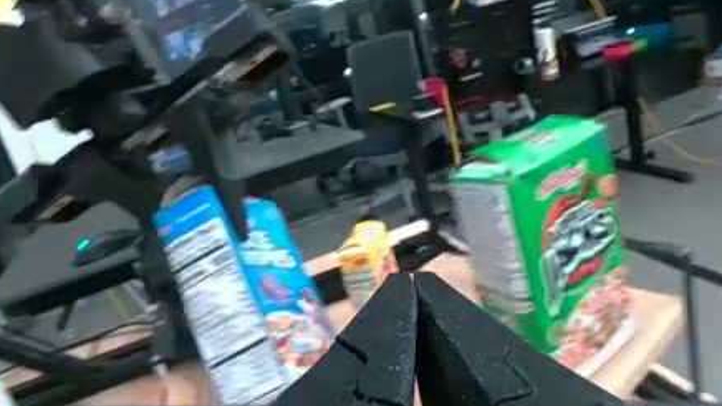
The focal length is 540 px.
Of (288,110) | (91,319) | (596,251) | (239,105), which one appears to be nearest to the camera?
(596,251)

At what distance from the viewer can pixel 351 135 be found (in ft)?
3.932

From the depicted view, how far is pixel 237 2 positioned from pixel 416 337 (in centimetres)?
107.2

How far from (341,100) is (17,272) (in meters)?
2.725

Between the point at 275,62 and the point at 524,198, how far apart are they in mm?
154

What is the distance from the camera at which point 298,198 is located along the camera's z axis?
4.059m

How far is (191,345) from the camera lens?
71.5 centimetres

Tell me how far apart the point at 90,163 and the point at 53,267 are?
36.29 inches

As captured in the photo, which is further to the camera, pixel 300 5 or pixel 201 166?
pixel 300 5

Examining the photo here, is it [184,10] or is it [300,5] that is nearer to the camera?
[184,10]

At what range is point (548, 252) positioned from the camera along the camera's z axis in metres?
0.251

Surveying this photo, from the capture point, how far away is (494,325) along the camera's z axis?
0.262 feet

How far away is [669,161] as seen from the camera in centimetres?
317.1

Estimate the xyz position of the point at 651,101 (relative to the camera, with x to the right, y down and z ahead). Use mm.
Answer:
(2393, -833, 4388)

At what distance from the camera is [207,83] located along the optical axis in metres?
0.285

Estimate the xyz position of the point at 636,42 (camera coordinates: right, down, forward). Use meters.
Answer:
(1.418, -0.827, 2.740)

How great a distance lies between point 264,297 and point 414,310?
19.3 centimetres

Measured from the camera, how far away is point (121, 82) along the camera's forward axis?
0.282m

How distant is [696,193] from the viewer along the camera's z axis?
2.724m

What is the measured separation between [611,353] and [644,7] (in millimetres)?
5149

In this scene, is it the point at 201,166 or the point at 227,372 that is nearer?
the point at 227,372

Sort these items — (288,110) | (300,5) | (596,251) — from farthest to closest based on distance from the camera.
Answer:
(300,5) > (288,110) > (596,251)

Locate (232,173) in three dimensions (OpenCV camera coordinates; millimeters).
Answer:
(-71, -16, 297)
